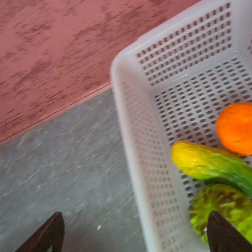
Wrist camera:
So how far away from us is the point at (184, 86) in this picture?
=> 34.1 cm
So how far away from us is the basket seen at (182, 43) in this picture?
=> 29.9 cm
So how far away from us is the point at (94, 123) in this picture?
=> 42.4 cm
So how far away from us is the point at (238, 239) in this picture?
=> 7.1 cm
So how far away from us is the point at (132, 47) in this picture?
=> 30.0 cm
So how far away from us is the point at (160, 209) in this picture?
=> 21.9 cm
